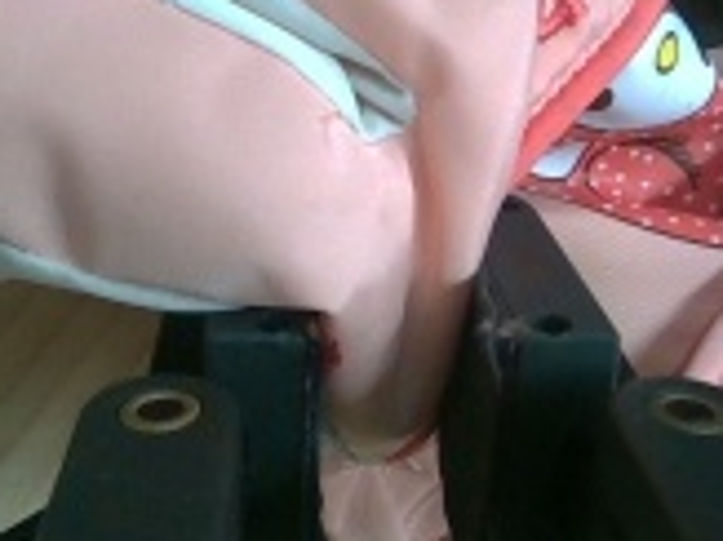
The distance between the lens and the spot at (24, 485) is 15.0 cm.
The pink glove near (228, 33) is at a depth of 7.6 cm.
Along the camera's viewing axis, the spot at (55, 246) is 7.9 cm out.
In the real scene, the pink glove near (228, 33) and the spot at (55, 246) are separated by 2.3 cm, point to point.
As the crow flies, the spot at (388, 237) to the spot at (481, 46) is 1.8 cm.
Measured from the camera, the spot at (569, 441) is 8.2 cm away.
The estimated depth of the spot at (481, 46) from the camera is 8.3 cm.
